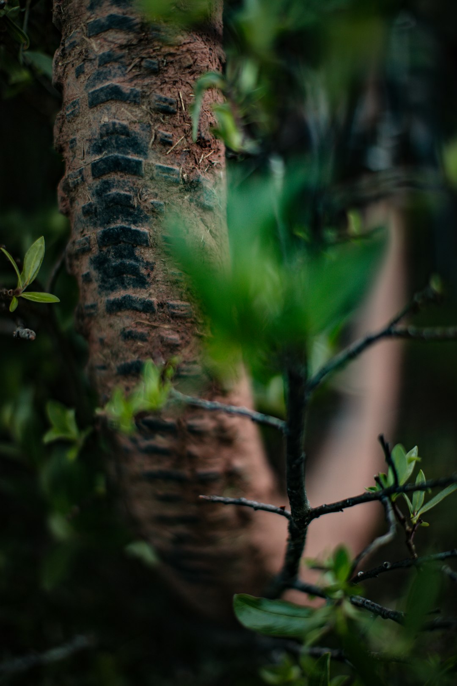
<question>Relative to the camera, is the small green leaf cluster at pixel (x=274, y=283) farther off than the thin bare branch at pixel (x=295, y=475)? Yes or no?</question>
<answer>no</answer>
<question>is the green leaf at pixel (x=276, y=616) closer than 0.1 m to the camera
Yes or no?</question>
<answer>no</answer>
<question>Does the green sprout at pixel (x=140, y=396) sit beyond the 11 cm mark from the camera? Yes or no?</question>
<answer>yes</answer>
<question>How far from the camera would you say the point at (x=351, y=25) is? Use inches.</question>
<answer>14.2 in</answer>
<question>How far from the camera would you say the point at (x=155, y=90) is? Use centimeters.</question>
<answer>28.0 cm</answer>
